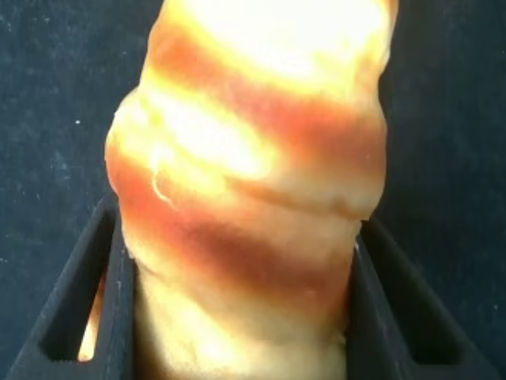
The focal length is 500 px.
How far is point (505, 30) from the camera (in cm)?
10.8
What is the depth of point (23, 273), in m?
0.136
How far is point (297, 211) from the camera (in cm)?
9.4
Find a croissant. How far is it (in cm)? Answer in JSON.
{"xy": [246, 139], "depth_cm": 9.1}
